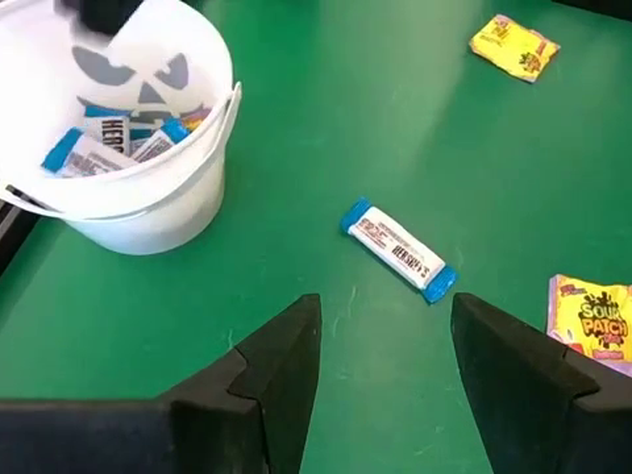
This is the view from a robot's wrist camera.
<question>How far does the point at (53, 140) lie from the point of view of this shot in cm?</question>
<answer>31.0 cm</answer>
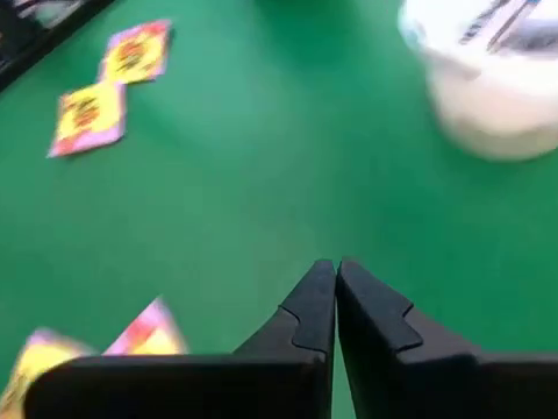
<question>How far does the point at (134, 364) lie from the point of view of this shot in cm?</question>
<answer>3.5 cm</answer>
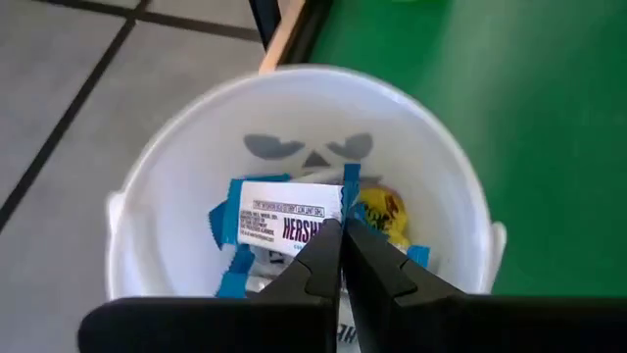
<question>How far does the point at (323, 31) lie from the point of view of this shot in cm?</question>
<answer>30.4 cm</answer>
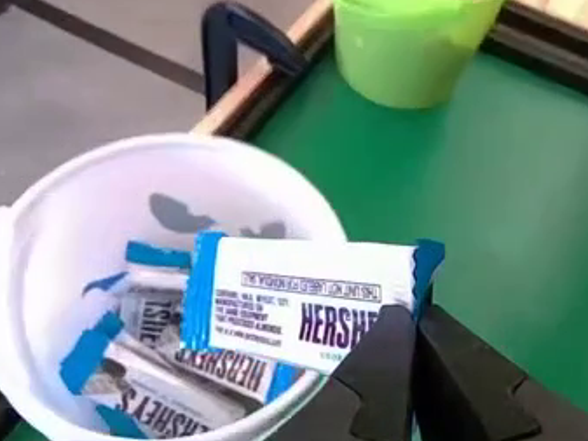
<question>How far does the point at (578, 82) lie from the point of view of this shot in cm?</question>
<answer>48.3 cm</answer>
